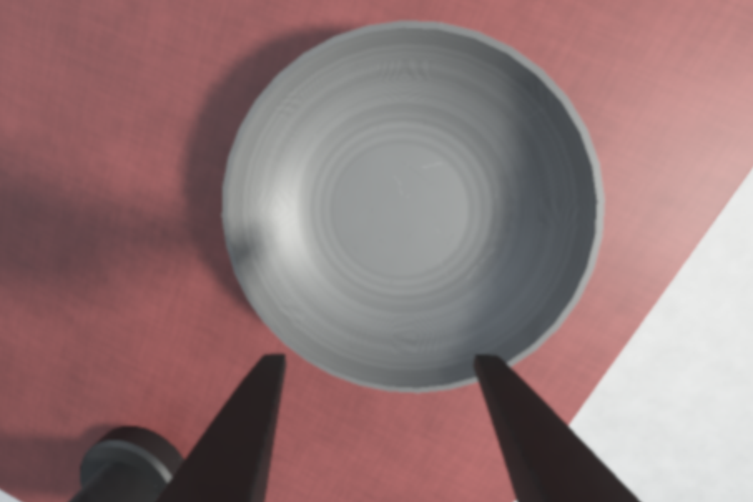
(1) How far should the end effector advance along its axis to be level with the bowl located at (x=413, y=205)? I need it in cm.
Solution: about 12.3 centimetres
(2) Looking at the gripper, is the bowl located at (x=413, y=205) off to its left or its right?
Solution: right
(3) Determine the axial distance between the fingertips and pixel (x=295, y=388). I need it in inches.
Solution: about 4.2 inches
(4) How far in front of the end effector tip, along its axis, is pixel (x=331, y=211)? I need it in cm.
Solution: about 13.0 centimetres
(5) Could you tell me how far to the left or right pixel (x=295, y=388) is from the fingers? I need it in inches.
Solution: left: 1.8 inches
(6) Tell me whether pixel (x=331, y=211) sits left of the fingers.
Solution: yes
